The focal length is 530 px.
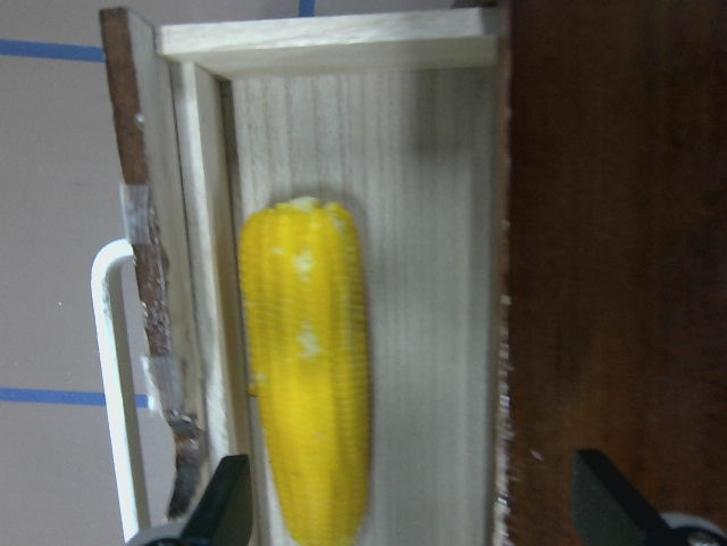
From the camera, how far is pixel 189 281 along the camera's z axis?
218mm

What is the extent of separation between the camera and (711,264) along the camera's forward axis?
0.182 metres

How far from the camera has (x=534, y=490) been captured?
0.192 m

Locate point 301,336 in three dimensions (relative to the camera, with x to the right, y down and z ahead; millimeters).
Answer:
(-32, 29, 239)

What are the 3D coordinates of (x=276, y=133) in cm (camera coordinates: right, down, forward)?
(-4.6, -6.6, 25.5)

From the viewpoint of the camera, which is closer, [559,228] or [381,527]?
[559,228]

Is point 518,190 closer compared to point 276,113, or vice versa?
point 518,190

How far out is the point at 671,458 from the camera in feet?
0.635

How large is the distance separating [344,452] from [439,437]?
0.062 meters

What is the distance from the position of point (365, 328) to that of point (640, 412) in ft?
0.407

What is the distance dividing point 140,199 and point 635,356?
18.1 cm

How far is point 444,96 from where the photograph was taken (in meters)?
0.255

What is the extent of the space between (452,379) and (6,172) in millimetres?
335

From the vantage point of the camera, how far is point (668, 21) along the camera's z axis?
0.165 meters

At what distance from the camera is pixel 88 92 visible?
36.2cm

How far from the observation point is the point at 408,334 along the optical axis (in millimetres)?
281

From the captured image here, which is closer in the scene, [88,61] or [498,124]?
[498,124]

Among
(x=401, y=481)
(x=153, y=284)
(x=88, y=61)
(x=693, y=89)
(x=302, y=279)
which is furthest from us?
(x=88, y=61)

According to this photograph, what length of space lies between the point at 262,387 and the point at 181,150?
113 mm

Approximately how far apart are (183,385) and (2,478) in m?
0.322

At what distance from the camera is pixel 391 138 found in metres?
0.259

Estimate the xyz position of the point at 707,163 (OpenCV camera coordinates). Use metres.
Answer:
(0.110, -0.036, 0.174)

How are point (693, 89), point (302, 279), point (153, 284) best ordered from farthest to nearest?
point (302, 279)
point (153, 284)
point (693, 89)
